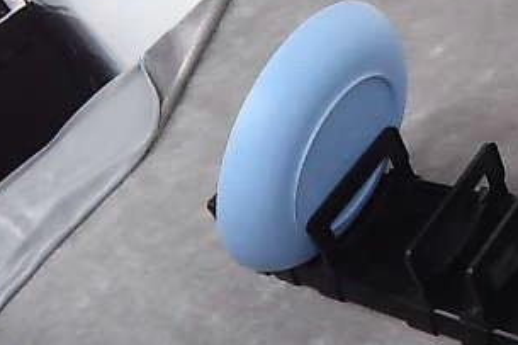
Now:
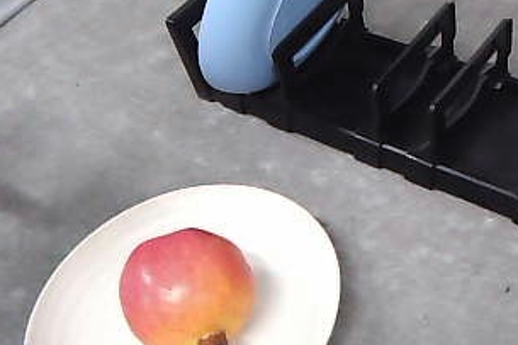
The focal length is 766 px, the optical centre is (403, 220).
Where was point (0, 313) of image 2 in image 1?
out of view
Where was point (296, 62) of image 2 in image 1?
[336, 229]
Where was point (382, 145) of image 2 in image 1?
[434, 310]
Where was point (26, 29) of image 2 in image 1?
[106, 219]
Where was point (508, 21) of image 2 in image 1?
out of view
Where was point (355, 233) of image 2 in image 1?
out of view
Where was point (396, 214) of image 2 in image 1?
out of view
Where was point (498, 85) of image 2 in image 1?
out of view
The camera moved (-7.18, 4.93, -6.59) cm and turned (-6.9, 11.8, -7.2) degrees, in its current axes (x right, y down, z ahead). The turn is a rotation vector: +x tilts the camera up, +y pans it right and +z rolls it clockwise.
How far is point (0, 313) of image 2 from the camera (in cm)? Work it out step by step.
Same point in image 1: out of view, so can't triangulate
Depth ≈ 53.5 cm
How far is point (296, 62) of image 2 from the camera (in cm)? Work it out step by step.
Same point in image 1: (336, 229)
Lens distortion: small
With the camera's turn undone = (336, 229) rotated by (6.9, -11.8, 7.2) degrees = (176, 116)
Disparity in x = 176 - 296 = -120 px
Pixels from centre = 176 - 403 = -227 px
Depth = (focal length × move right - pixels from centre × move ahead) / disparity = (766 × (-7.18) - (-227) × (-6.59)) / (-120) = (-5499.88 - 1495.93) / (-120) = -6995.81 / (-120) = 58.3 cm
